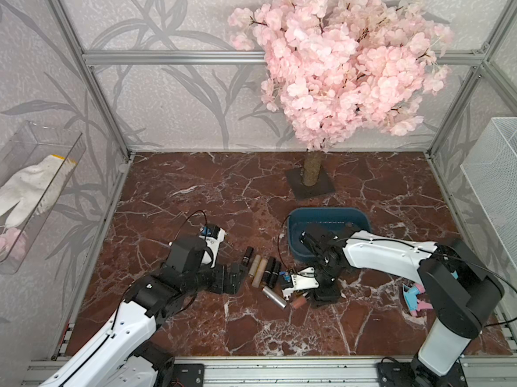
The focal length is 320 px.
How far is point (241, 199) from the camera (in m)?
1.095
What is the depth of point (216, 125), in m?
1.188
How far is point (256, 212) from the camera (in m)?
1.058
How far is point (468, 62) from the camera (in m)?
0.972
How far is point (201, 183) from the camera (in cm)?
113.5
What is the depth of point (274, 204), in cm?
108.1
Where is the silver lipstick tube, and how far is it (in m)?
(275, 298), 0.864 m
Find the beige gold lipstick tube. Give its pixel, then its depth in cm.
(253, 267), 92.3 cm
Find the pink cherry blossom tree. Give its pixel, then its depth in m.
(346, 58), 0.618 m
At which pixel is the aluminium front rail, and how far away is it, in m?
(512, 382), 0.774 m
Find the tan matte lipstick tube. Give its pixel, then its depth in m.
(258, 277), 0.906 m
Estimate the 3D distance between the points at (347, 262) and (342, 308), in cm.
26.7
